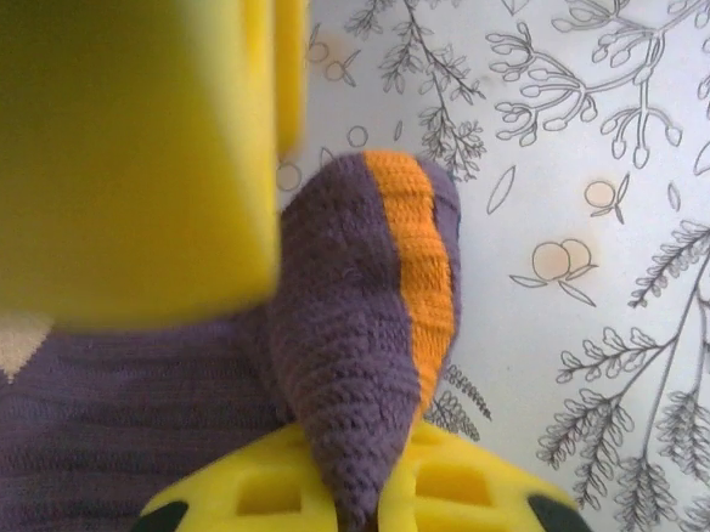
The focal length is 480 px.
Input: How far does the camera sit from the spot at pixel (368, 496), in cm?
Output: Depth: 6.3 centimeters.
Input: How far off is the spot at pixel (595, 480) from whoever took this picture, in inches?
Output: I'd say 4.0 inches.
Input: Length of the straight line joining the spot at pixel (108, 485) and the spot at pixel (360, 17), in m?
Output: They're about 0.149 meters apart.
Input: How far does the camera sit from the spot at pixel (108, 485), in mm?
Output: It's 121 millimeters away.
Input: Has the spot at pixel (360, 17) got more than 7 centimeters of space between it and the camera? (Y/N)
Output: Y
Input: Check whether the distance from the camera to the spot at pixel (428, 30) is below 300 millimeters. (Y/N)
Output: Y
